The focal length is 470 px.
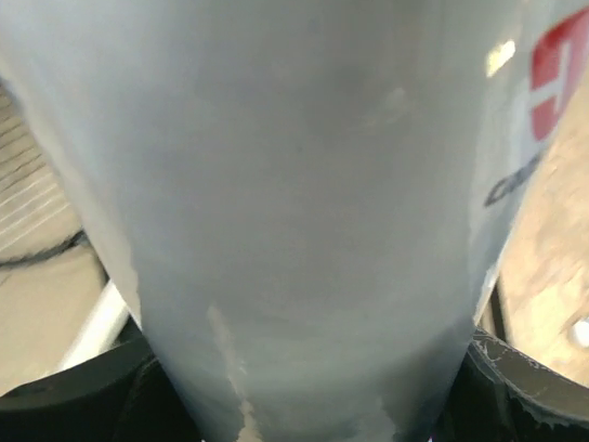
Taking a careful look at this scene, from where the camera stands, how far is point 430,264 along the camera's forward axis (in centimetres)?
6.3

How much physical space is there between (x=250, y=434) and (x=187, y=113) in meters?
0.066

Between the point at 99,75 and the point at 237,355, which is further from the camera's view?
the point at 237,355

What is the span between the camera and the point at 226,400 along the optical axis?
0.276ft

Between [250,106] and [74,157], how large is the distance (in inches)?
0.96

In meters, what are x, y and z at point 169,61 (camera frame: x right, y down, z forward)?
(-0.012, -0.015, 0.047)

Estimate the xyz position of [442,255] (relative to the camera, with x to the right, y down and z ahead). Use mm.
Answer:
(21, 5, 63)

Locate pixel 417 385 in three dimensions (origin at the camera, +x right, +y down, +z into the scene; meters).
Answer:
(0.023, 0.030, 0.083)

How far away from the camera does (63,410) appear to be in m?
0.065

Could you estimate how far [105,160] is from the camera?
2.23 inches

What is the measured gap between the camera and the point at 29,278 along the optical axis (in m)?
0.387

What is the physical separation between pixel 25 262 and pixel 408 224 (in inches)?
15.78

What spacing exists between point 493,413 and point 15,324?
1.273 feet

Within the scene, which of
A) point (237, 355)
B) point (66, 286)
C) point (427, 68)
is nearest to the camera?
point (427, 68)

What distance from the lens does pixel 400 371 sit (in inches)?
3.02

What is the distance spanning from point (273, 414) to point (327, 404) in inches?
0.41

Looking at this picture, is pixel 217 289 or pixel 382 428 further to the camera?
pixel 382 428

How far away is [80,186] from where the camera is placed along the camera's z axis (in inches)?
2.47

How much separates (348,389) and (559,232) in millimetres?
504

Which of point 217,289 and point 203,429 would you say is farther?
point 203,429

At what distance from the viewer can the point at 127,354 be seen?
9.7 centimetres

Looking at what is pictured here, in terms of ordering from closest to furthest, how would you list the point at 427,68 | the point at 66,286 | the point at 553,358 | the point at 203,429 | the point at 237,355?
the point at 427,68 → the point at 237,355 → the point at 203,429 → the point at 66,286 → the point at 553,358

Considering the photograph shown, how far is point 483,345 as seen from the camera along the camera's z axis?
97 mm
